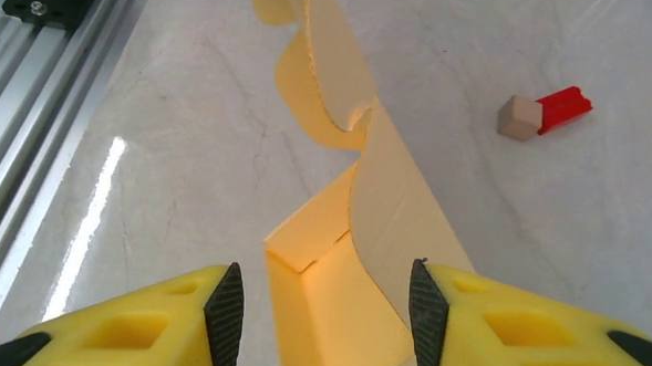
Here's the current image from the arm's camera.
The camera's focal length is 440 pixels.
Would pushing the red block at (562, 107) toward the gripper mean moving it rightward in the camera's view? Answer: No
A crop window starts centred on the image; to bring it closer to the red block at (562, 107), should it slide left or right? Answer: Right
